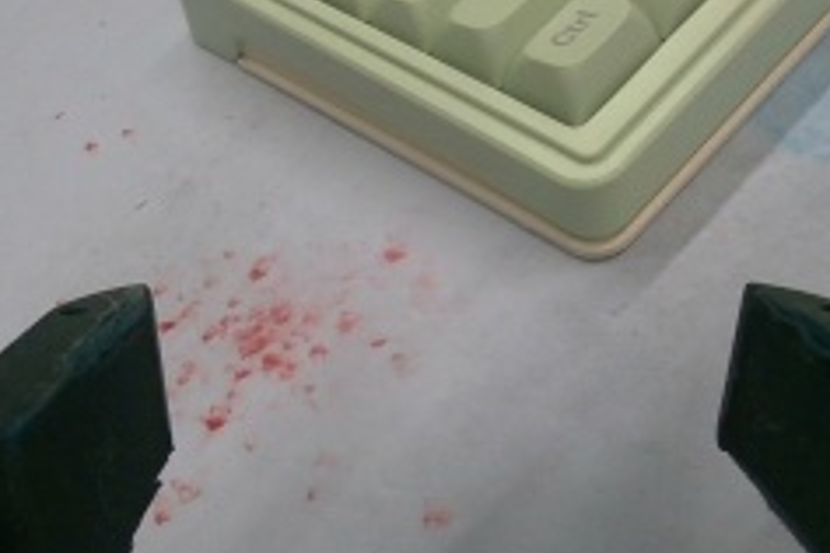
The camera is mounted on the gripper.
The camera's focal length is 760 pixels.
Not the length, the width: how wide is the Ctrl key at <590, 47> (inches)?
~0.9 inches
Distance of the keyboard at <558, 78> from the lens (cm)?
~12.8 centimetres
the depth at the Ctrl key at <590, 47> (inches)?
~5.0 inches
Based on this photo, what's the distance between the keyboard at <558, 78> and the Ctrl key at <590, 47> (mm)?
~7 millimetres
